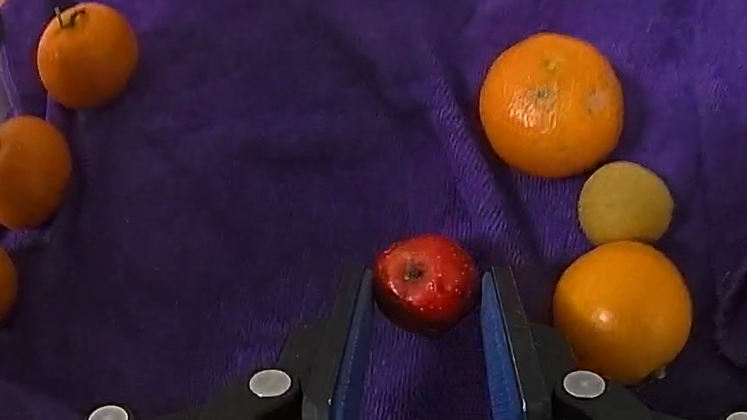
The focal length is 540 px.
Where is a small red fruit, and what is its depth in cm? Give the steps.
Position in the image: (424, 282)
Opposite edges: (426, 235), (426, 333)
Span in pixels = 333 - 235 = 98 px
Real span: about 2.2 cm
Depth = focal length * real span / span in pixels = 540 * 2.2 / 98 = 12.1 cm
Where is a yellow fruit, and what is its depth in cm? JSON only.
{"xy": [626, 203], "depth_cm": 13.0}
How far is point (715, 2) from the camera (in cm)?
16.9
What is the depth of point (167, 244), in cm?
15.3
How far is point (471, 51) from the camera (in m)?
0.178
